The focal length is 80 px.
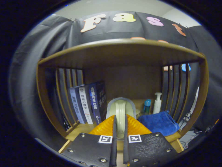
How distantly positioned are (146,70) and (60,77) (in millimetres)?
702

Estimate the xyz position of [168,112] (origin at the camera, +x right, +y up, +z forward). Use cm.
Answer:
(31.2, -18.5, 29.8)

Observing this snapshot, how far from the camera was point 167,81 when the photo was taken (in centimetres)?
40.2

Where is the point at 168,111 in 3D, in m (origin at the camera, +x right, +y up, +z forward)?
(0.309, -0.176, 0.298)

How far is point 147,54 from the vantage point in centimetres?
18.8

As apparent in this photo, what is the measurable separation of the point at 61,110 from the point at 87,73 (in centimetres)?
48.2

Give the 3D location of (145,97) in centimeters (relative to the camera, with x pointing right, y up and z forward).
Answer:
(23.0, -10.9, 45.9)

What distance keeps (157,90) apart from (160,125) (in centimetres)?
28.1

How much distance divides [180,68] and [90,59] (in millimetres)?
377

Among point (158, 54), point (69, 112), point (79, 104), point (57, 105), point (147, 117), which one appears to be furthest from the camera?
point (69, 112)

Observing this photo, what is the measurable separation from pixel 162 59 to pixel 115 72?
0.969ft

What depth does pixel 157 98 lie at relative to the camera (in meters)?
0.371

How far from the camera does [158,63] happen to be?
336 millimetres

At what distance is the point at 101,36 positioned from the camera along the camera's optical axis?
51.8cm

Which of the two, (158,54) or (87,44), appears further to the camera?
(158,54)

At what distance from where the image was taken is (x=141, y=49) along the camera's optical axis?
15.8 centimetres

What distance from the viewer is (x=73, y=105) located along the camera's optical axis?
0.354m

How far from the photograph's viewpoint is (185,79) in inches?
17.45

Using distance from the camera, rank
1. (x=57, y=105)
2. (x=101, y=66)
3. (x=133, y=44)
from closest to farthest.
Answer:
(x=133, y=44) < (x=101, y=66) < (x=57, y=105)

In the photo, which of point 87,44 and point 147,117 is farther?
point 147,117

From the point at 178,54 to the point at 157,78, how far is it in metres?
0.334

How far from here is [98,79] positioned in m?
0.496

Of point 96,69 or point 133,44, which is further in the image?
point 96,69
